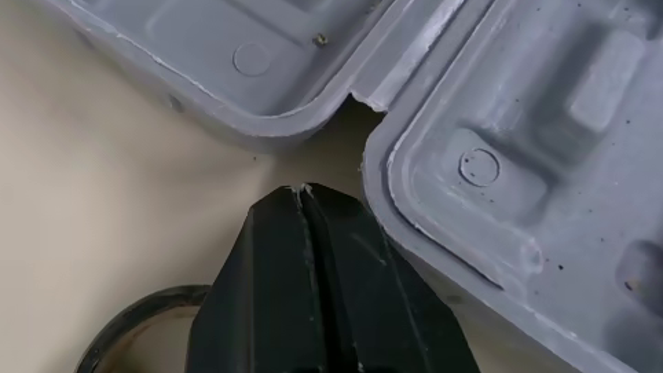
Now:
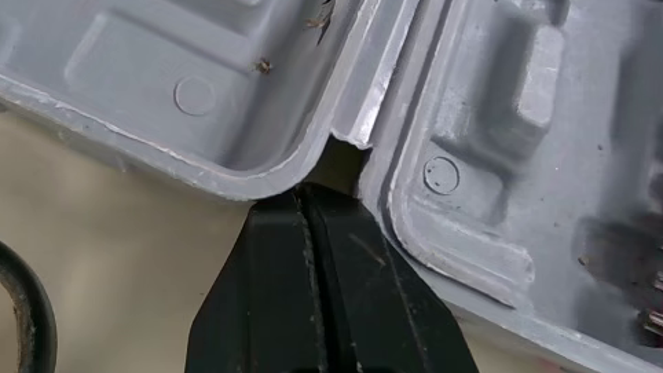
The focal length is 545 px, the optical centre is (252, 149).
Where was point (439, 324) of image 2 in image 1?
on the gripper
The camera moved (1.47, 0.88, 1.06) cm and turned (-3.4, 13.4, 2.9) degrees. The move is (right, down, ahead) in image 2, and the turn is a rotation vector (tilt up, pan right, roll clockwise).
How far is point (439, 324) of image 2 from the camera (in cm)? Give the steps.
Same point in image 1: it moves with the camera, so can't triangulate
Depth ≈ 6.3 cm
